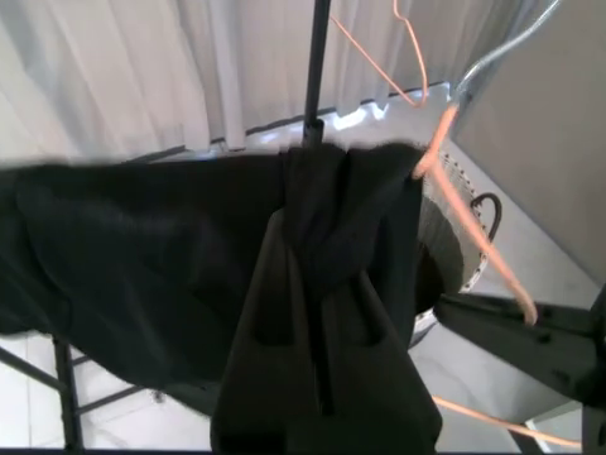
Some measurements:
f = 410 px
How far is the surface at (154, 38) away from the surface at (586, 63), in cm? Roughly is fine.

Around 130 cm

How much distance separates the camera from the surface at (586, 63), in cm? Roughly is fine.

Around 128 cm

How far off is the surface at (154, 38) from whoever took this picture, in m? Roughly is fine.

Around 1.26 m

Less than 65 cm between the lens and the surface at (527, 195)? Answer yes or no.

No

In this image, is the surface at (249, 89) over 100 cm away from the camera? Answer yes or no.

Yes

